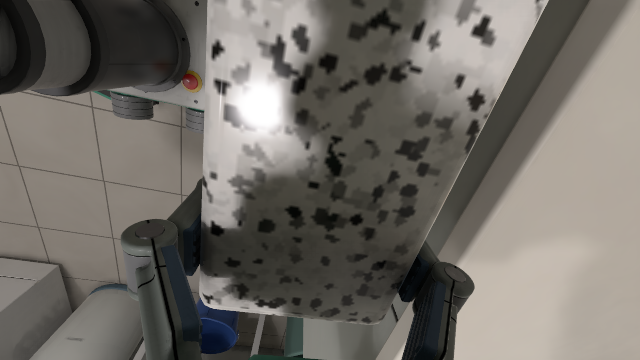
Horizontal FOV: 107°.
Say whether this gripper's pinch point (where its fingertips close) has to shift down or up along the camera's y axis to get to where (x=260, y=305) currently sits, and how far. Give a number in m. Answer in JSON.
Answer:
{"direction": "down", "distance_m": 0.032}

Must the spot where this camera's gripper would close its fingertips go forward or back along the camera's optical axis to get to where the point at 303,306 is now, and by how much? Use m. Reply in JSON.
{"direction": "back", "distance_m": 0.027}

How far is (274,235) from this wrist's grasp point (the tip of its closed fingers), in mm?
44

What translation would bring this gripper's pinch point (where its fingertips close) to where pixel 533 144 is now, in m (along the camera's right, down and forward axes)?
(0.128, -0.040, 0.011)

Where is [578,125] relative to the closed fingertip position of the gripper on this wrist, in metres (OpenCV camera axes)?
(0.146, -0.049, 0.003)

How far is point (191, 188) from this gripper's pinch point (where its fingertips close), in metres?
1.141

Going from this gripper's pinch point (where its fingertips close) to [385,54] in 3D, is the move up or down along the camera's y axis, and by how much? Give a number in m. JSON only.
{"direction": "up", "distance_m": 0.051}

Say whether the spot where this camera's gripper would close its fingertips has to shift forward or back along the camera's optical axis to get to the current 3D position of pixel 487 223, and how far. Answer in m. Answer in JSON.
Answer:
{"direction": "forward", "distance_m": 0.031}

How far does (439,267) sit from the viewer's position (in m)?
0.093

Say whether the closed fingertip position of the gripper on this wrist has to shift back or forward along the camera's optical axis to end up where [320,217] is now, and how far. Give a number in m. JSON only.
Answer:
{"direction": "back", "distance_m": 0.045}

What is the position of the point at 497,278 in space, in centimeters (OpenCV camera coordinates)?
(13.3, 7.4, 17.8)

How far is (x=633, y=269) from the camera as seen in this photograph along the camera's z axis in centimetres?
18.1

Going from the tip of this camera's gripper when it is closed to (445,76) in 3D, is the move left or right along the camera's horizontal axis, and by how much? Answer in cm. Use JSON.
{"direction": "right", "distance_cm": 3.9}

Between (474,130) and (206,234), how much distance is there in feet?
0.303

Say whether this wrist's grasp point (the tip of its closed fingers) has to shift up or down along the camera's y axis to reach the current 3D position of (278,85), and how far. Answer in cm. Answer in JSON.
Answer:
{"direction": "up", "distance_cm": 4.4}

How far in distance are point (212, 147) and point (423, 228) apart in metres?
0.075

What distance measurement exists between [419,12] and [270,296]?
0.104 m

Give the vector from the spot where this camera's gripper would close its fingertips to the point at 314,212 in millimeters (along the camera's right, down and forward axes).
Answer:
(4, -9, -46)

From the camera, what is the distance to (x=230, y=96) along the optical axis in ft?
0.205

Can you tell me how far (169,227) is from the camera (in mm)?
79
